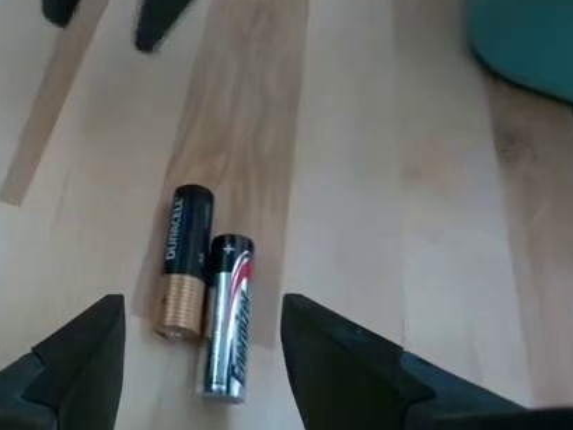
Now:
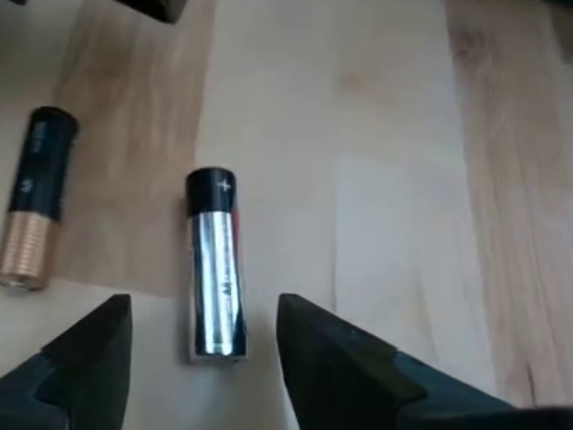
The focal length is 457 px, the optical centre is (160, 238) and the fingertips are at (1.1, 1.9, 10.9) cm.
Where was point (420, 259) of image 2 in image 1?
[475, 332]
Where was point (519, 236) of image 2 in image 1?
[556, 317]
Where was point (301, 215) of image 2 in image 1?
[377, 288]
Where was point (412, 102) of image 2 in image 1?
[463, 193]
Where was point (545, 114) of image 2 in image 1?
out of view
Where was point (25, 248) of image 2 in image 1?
[182, 305]
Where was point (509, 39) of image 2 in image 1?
[543, 142]
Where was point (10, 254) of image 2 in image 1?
[169, 309]
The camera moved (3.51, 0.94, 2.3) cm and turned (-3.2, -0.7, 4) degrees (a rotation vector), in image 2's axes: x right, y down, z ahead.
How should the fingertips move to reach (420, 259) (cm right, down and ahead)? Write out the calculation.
Same point in image 1: (475, 332)
Lens distortion: small
Corrected for the turn = (475, 332) rotated by (3.2, 0.7, -4) degrees = (485, 284)
Parallax in x = 485 - 420 = 65 px
Pixels from centre = 485 - 160 = 325 px
Depth = (focal length * move right - pixels from centre * move ahead) / parallax = (457 * 3.51 - 325 * 2.3) / 65 = (1604.07 - 747.5) / 65 = 856.57 / 65 = 13.2 cm
Right of the camera = (x - centre x) * depth / focal length = (420 - 160) * 13.2 / 457 = 7.5 cm
Down from the camera = (y - centre y) * depth / focal length = (259 - 238) * 13.2 / 457 = 0.6 cm
From the fingertips = (right, down, depth) - fingertips = (7.5, 0.6, 13.2) - (1.1, 1.9, 10.9) = (6.4, -1.3, 2.3) cm
Would the fingertips close on that exact spot? no
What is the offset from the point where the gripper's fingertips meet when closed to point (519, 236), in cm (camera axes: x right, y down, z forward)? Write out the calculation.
Same point in image 1: (556, 317)
Lens distortion: small
Corrected for the turn = (556, 317) rotated by (3.2, 0.7, -4) degrees = (567, 264)
Parallax in x = 567 - 519 = 48 px
Pixels from centre = 567 - 160 = 407 px
Depth = (focal length * move right - pixels from centre * move ahead) / parallax = (457 * 3.51 - 407 * 2.3) / 48 = (1604.07 - 936.1) / 48 = 667.97 / 48 = 13.9 cm
Right of the camera ≈ 11.1 cm
Down from the camera ≈ -0.1 cm
From the fingertips = (right, down, depth) - fingertips = (11.1, -0.1, 13.9) - (1.1, 1.9, 10.9) = (10.0, -2.0, 3.0) cm
Would the fingertips close on that exact spot? no
